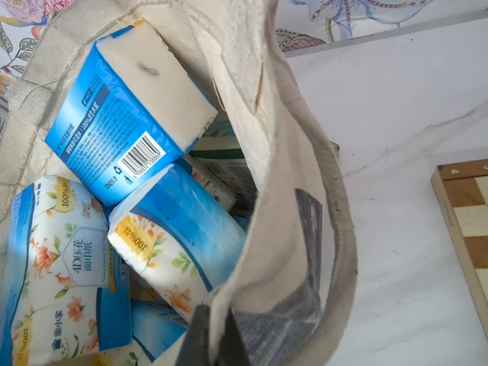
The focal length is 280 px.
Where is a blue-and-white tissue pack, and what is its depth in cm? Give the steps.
Location: (136, 113)
Edge pixels: (84, 65), (162, 167)
Apparent span = √((162 − 84)² + (167 − 65)²) = 128 px
Physical span ≈ 8.4 cm
Distance from the camera = focal length × physical span ÷ apparent span = 280 × 8.4 ÷ 128 = 18.4 cm
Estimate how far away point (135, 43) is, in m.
0.20
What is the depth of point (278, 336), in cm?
9.2
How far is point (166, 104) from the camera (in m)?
0.19
